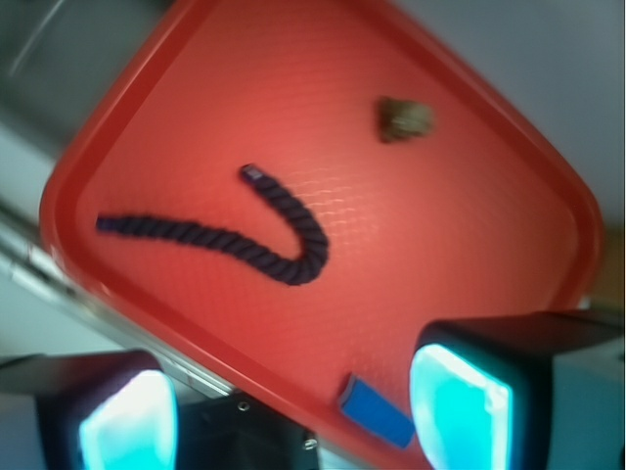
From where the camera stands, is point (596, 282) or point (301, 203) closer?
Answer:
Point (301, 203)
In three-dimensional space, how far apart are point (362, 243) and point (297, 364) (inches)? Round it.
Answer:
Around 4 inches
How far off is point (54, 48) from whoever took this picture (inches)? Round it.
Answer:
Around 8 inches
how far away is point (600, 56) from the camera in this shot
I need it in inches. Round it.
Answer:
Around 10 inches
